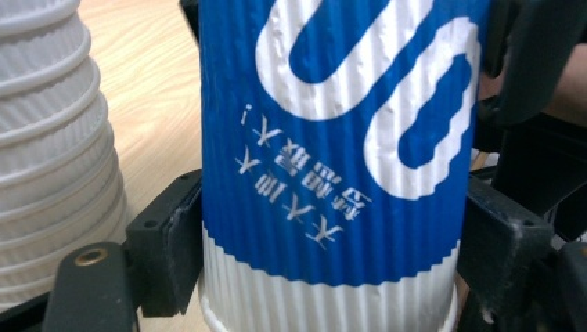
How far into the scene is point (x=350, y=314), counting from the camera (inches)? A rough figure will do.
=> About 2 inches
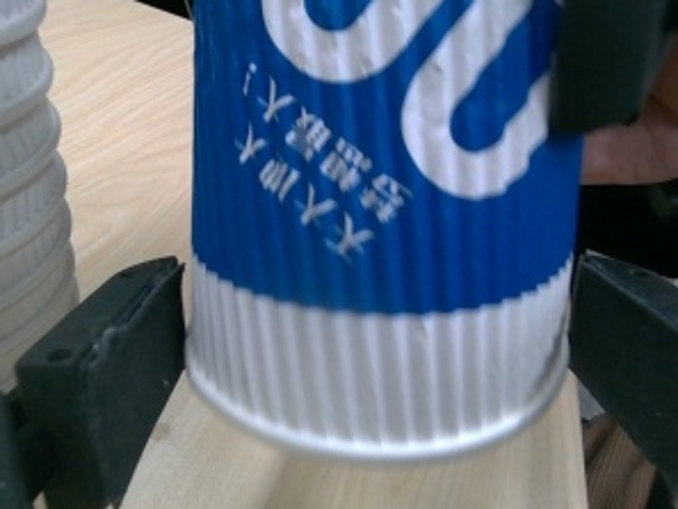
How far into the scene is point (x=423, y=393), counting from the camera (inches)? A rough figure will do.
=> About 3 inches
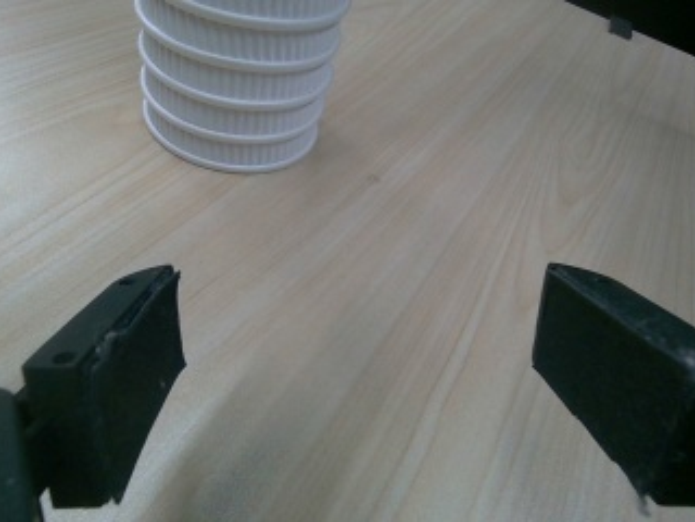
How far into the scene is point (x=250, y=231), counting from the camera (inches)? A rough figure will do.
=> About 7 inches
